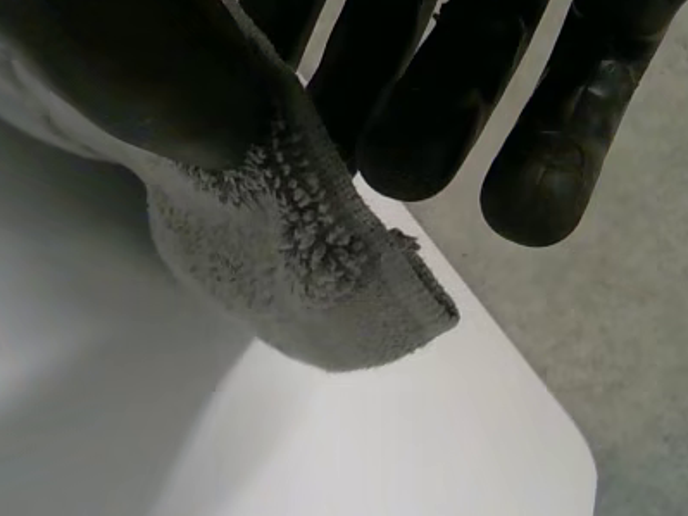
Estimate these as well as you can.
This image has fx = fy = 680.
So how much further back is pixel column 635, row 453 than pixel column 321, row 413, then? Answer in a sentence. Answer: Compared with pixel column 321, row 413, pixel column 635, row 453 is farther from the lens by 0.286 m.
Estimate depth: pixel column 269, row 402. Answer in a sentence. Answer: Pixel column 269, row 402 appears at a camera distance of 0.394 m.
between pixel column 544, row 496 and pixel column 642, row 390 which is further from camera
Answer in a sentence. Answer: Of pixel column 544, row 496 and pixel column 642, row 390, the one with the larger depth is pixel column 642, row 390.
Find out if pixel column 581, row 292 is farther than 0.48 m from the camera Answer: yes
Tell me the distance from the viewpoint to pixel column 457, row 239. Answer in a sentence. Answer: From the lens, pixel column 457, row 239 is about 0.720 m away.
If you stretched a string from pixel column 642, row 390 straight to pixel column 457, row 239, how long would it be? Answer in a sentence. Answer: As the crow flies, pixel column 642, row 390 to pixel column 457, row 239 is 0.237 m.
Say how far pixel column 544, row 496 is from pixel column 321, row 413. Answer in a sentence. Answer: A straight line from pixel column 544, row 496 to pixel column 321, row 413 would be 0.266 m long.
